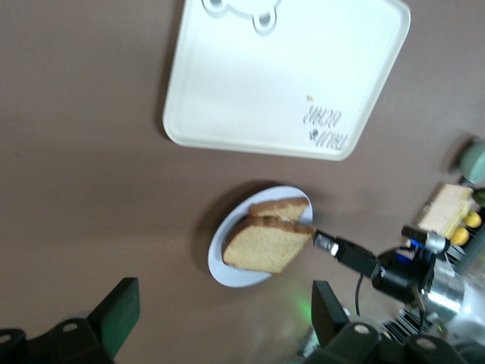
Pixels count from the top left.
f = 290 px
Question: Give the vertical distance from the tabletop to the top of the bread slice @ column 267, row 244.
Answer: It reaches 8.2 cm.

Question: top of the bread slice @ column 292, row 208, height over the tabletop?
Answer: It reaches 4.8 cm.

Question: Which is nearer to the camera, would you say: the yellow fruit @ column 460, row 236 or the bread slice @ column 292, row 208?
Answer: The bread slice is in front.

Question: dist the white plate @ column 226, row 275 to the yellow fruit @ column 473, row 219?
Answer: roughly 110.8 cm

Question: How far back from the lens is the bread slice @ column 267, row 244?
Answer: 48.4 cm from the camera.

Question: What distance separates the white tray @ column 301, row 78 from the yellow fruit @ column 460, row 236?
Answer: Close to 110.6 cm.

